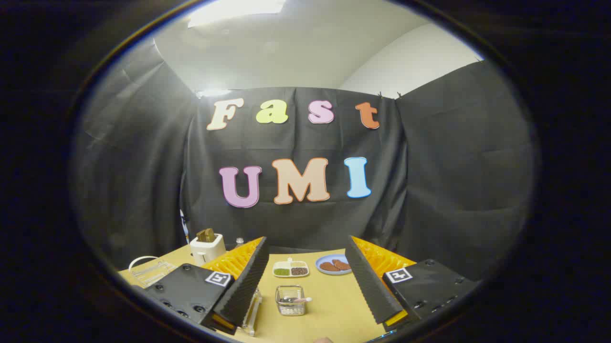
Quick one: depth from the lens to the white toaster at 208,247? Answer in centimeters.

approximately 47.0cm

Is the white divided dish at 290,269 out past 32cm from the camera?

yes

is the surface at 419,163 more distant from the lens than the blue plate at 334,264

yes

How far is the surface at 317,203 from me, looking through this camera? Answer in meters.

approximately 0.948m

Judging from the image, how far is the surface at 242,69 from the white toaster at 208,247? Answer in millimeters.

approximately 2628mm

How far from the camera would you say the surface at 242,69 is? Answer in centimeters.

approximately 168.3cm

